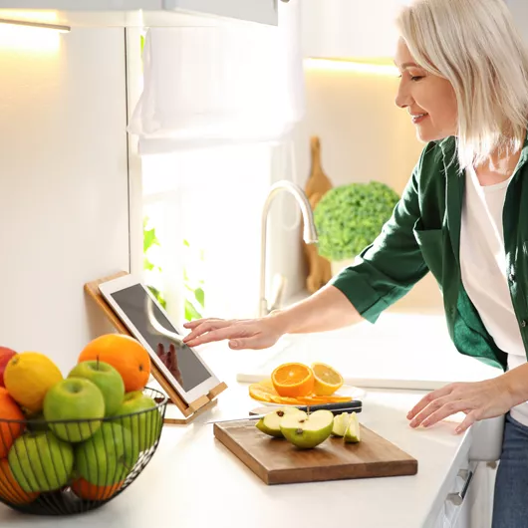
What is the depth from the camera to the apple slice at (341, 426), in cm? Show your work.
Opposite edges: (342, 412), (338, 437)
Physical size parallel to the image plane ≈ 3.7 cm
Size in the image = √((342 - 338)² + (437 - 412)²) = 25 px
Focal length ≈ 990 px
Distance = focal length · physical size / size in the image = 990 · 3.7 / 25 = 146.5 cm
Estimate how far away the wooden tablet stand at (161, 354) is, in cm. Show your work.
Opposite edges: (114, 273), (201, 413)
Physical size parallel to the image plane ≈ 28.0 cm
Size in the image = √((201 - 114)² + (413 - 273)²) = 165 px
Distance = focal length · physical size / size in the image = 990 · 28.0 / 165 = 168.0 cm
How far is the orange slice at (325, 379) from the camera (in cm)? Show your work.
Opposite edges: (324, 363), (324, 396)
Physical size parallel to the image plane ≈ 6.0 cm
Size in the image = 396 - 363 = 33 px
Distance = focal length · physical size / size in the image = 990 · 6.0 / 33 = 180.0 cm
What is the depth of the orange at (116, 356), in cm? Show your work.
Opposite edges: (86, 344), (147, 382)
Physical size parallel to the image plane ≈ 9.5 cm
Size in the image = √((147 - 86)² + (382 - 344)²) = 72 px
Distance = focal length · physical size / size in the image = 990 · 9.5 / 72 = 130.6 cm
